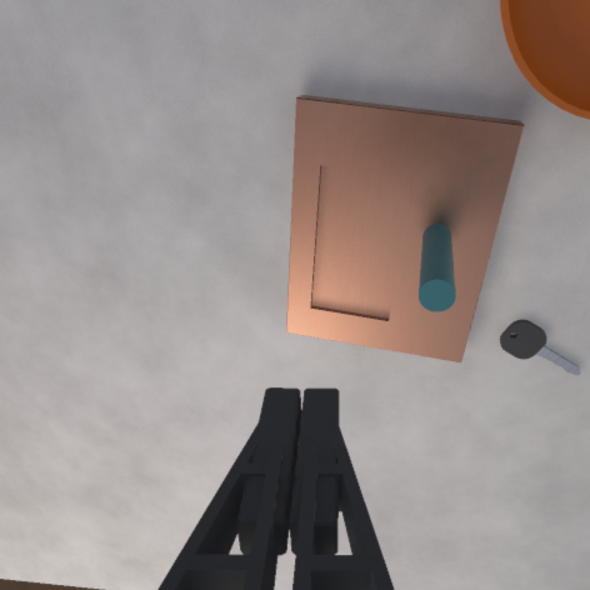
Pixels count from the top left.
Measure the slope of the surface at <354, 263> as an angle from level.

0 degrees

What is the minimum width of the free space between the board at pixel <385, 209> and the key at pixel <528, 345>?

0.020 m

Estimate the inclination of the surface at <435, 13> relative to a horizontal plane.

0 degrees

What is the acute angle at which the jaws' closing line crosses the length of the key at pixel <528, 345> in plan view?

29 degrees

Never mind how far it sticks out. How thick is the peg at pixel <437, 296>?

0.015 m

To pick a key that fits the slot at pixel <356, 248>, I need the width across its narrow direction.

0.047 m

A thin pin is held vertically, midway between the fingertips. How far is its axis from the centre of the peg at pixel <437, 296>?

0.036 m

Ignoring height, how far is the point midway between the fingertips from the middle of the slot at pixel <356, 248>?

0.020 m

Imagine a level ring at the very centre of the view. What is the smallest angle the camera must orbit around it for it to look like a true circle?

32 degrees

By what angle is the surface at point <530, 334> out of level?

1 degree

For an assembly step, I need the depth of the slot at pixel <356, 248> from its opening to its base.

0.003 m

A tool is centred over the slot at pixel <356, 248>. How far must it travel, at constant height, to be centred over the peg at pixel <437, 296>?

0.043 m

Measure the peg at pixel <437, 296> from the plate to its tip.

0.066 m

